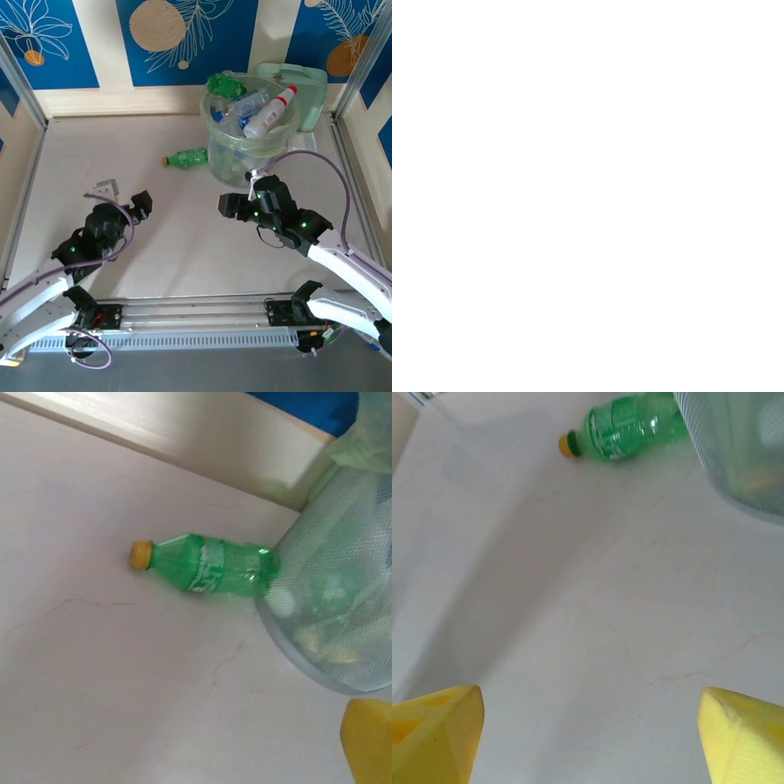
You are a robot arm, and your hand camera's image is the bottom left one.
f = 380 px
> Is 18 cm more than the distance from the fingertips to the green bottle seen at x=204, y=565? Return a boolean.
False
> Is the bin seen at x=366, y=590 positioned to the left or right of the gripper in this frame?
Right.
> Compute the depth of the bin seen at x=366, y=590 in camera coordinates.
33.8 cm.
